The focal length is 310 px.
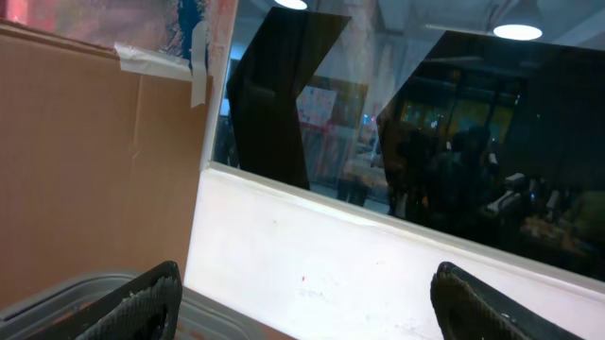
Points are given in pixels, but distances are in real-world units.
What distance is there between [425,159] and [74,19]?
2.273ft

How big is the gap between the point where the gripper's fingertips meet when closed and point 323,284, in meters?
0.704

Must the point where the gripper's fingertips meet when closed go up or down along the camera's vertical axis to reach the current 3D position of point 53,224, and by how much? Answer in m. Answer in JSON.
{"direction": "down", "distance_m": 0.055}

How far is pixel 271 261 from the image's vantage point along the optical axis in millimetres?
798

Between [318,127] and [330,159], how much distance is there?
0.086 metres

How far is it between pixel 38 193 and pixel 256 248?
477 millimetres

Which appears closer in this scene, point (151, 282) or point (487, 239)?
point (151, 282)

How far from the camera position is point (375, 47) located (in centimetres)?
70.9

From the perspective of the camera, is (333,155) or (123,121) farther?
(333,155)

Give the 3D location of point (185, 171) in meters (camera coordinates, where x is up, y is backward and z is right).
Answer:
(-0.003, -0.784, -0.305)

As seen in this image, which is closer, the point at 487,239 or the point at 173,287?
the point at 173,287

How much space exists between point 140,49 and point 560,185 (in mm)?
864

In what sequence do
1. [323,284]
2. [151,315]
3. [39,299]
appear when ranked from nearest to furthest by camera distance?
[151,315] < [39,299] < [323,284]

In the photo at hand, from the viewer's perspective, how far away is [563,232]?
0.618 m

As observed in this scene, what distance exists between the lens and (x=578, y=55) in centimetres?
58.8

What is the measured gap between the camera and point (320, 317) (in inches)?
30.04

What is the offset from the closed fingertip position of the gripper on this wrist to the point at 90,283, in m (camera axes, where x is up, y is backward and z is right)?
(-0.128, -0.337, -0.305)

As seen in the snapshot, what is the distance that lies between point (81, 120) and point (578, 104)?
35.80 inches

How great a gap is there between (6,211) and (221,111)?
1.640ft

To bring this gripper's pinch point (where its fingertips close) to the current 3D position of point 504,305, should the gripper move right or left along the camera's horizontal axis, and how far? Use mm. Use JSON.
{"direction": "right", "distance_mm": 44}

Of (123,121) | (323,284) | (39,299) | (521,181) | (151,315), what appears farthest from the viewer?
(323,284)

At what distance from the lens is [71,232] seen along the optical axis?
0.535 meters

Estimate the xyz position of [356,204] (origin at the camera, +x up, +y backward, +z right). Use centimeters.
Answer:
(-8.3, -75.3, 12.7)

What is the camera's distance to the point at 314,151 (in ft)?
2.551

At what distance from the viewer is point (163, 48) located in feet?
2.024

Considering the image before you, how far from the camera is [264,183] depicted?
31.78 inches

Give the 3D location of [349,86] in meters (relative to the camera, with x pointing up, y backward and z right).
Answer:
(0.201, -0.736, 0.106)
